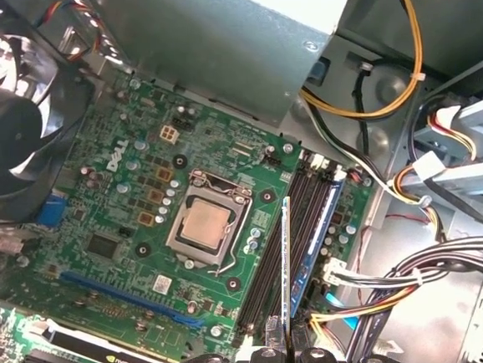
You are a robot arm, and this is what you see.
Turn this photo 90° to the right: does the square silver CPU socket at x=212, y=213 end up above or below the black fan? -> Below
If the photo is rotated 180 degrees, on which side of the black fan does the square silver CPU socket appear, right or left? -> Left
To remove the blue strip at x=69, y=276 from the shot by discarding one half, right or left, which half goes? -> Left
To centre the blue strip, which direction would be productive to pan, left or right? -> Left
